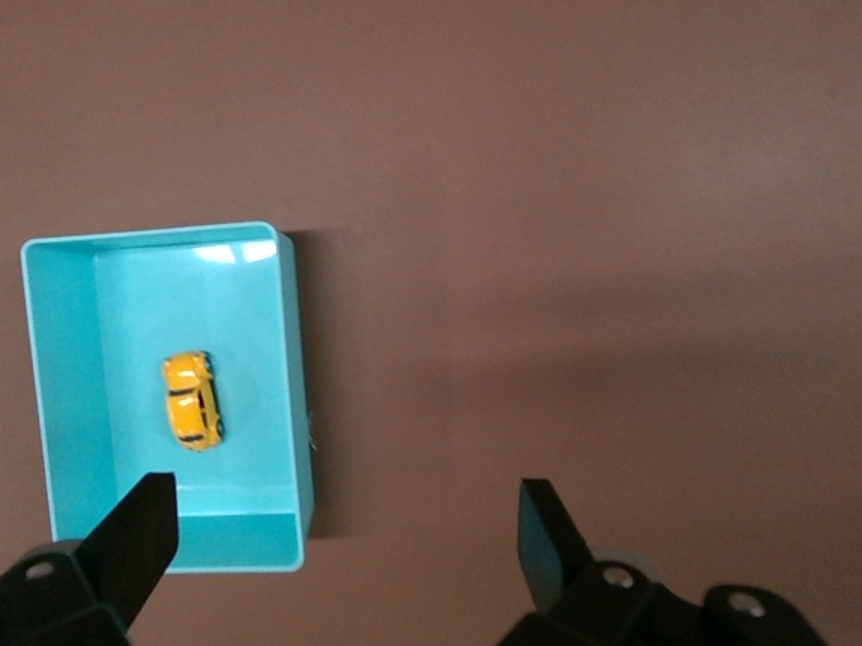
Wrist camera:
open gripper how much for the yellow beetle car (mm)?
~46 millimetres
Can you tell how far the yellow beetle car is from the camera (mm)?
~597 millimetres
At what distance from the camera does the turquoise bin appear (mm)?
~632 millimetres
how long is the yellow beetle car actually, not in the image
Use mm.
~104 millimetres
